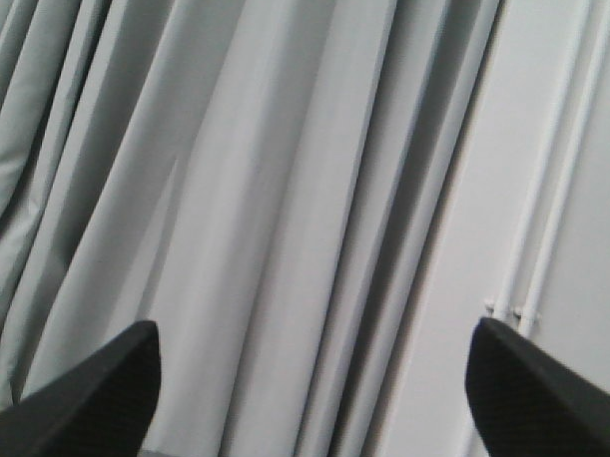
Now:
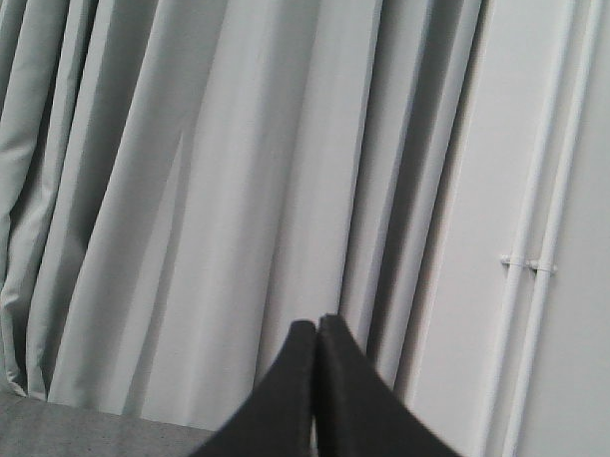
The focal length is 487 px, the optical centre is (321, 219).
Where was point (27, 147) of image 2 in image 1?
[17, 162]
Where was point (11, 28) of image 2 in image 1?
[12, 41]
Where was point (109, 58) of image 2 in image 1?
[108, 77]
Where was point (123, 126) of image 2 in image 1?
[117, 145]
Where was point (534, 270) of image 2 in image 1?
[518, 317]
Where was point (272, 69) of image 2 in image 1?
[270, 99]
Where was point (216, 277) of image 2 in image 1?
[198, 303]
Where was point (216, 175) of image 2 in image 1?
[206, 199]
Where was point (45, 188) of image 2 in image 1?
[32, 203]
